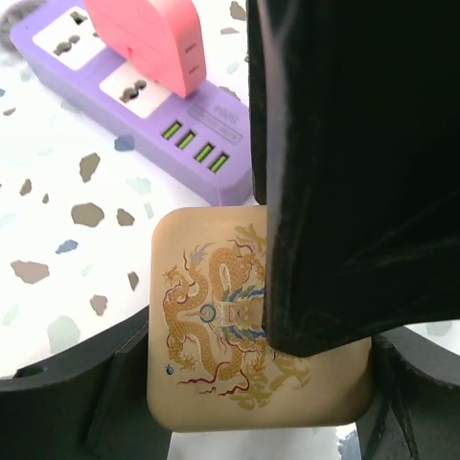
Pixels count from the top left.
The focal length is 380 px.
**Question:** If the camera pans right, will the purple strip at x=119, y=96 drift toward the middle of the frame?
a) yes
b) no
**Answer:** b)

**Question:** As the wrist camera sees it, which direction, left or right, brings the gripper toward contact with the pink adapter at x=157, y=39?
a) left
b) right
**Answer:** a)

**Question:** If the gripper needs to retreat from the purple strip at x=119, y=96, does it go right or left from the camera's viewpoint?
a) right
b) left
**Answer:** a)

